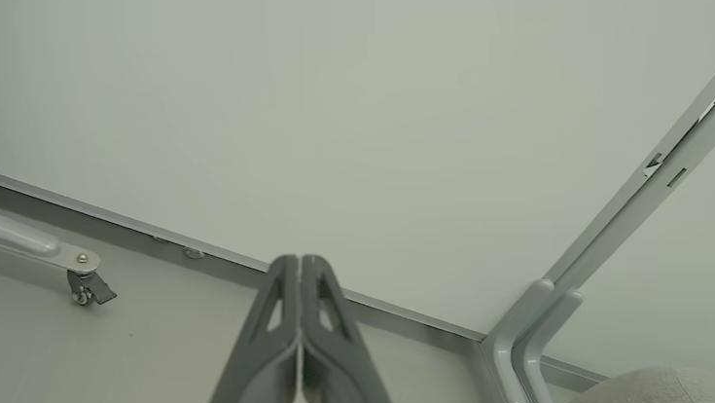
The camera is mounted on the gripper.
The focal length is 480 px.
> So how far away from us is the surface at (x=111, y=272) in this picture, in millimetres? Digits only.
723
> In terms of distance to the camera, which is greater: the surface at (x=282, y=116) or the surface at (x=698, y=275)?
surface at (x=698, y=275)
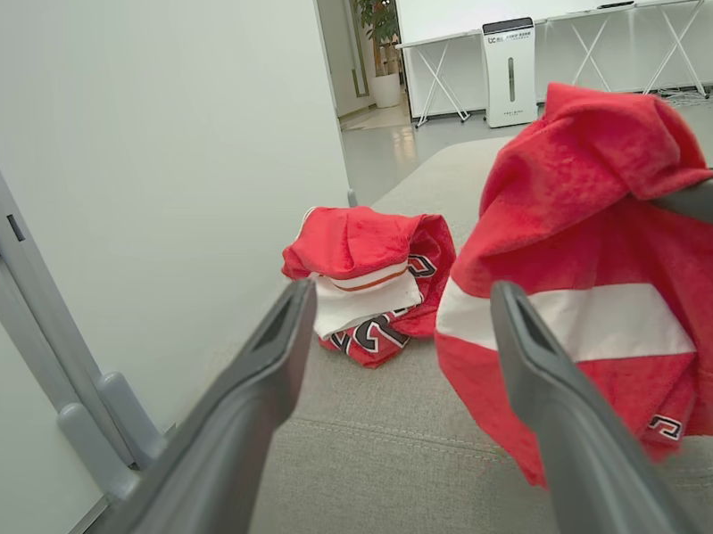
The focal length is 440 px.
> So how far away from us is the surface at (x=576, y=514) in this picture, in millimetres? Digits only.
61
> In terms of distance to the camera, which is greater: the surface at (x=103, y=24) or the surface at (x=470, y=122)?
surface at (x=470, y=122)
